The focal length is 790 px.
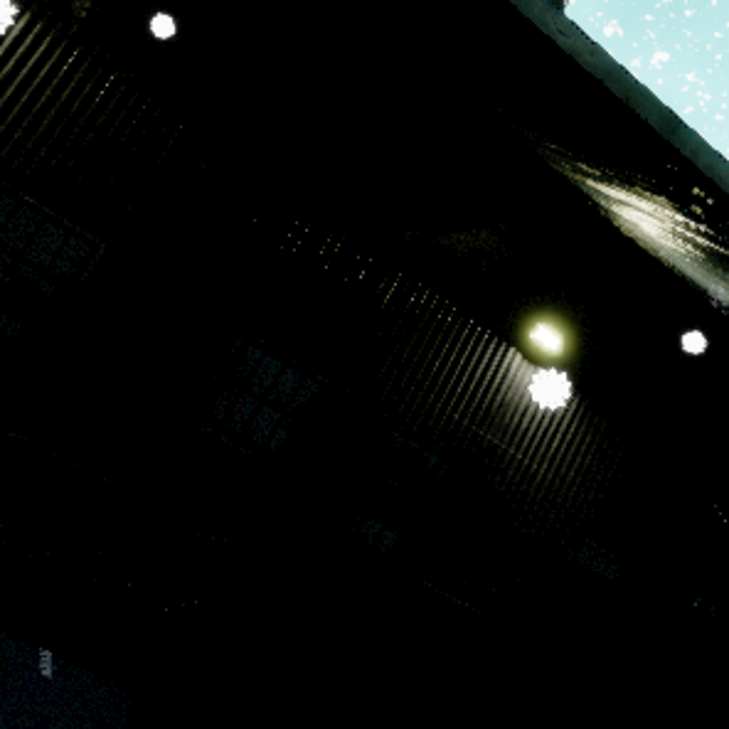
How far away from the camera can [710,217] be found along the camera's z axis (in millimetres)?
6129

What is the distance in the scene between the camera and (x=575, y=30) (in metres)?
4.73

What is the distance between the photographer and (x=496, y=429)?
11.9 metres

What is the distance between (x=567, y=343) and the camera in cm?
1225
